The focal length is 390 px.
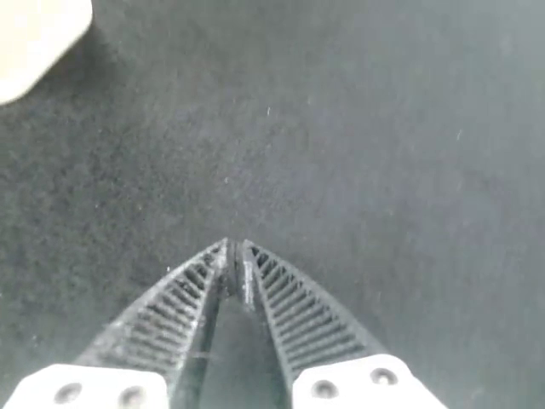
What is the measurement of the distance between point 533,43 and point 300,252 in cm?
25.0

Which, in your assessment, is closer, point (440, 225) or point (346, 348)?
point (346, 348)

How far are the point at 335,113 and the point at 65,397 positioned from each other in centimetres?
17.0

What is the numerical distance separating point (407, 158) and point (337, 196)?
0.170 ft

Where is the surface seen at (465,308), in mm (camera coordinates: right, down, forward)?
(101, 56, 199)

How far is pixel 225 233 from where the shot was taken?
165mm

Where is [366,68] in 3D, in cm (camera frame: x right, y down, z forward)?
(5.6, -7.3, 21.8)

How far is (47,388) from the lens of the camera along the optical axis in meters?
0.072

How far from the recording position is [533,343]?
0.207m

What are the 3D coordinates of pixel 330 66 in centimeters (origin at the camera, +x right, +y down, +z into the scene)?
(3.4, -7.1, 21.0)

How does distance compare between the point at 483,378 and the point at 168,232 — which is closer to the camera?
the point at 168,232

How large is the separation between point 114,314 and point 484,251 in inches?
7.47

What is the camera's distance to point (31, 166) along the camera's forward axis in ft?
0.481

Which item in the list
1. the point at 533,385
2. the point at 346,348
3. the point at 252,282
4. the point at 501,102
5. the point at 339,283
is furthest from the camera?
the point at 501,102

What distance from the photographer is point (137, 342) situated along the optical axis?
87mm

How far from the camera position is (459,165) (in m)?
0.224

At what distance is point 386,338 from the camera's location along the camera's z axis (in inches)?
7.05

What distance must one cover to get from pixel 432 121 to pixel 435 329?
11.5cm

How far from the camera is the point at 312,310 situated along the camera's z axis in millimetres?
98

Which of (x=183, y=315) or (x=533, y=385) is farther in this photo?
(x=533, y=385)

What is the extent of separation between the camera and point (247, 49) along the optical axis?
0.637 ft

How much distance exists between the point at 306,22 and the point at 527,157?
16.3cm

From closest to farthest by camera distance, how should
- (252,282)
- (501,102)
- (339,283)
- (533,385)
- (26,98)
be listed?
(252,282) < (26,98) < (339,283) < (533,385) < (501,102)
